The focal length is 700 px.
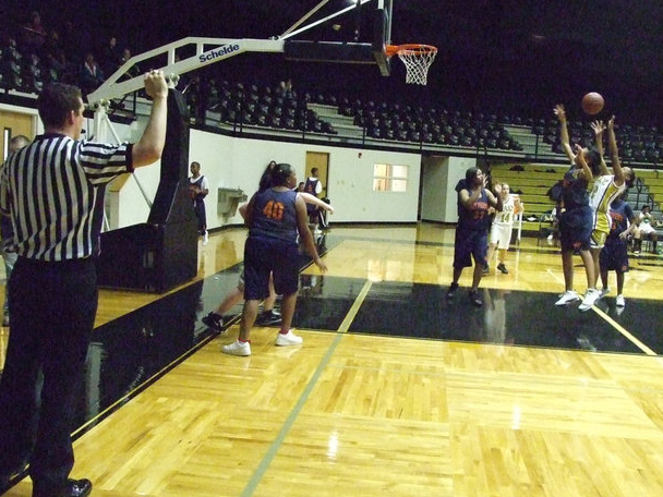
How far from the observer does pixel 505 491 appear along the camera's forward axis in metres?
3.40

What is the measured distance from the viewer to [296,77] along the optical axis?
2456cm

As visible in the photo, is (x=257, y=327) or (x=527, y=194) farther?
(x=527, y=194)

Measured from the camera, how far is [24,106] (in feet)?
36.9

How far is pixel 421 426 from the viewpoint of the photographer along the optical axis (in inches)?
168

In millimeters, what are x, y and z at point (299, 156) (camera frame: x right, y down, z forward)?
(-974, -2809, 21414)

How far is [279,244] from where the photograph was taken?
5.74 metres

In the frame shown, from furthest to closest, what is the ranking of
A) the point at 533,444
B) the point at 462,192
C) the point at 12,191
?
the point at 462,192 → the point at 533,444 → the point at 12,191

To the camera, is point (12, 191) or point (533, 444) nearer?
point (12, 191)

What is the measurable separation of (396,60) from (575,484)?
2265 cm

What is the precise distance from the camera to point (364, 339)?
6.52 metres

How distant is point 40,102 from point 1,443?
1.55 meters

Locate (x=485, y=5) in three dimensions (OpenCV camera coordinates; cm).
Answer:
(433, -680, 1950)

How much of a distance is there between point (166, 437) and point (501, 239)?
919cm

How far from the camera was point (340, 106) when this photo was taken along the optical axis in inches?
972

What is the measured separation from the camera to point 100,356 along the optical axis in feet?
18.0

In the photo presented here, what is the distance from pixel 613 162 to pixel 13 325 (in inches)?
265

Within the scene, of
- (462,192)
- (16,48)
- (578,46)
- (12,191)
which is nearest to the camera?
(12,191)

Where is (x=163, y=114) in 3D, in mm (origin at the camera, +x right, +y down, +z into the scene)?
(-690, -548, 2901)

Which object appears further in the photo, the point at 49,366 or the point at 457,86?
the point at 457,86

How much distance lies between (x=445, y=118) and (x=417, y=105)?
130 cm

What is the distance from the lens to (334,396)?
478 centimetres

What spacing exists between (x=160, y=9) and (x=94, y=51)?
402 cm
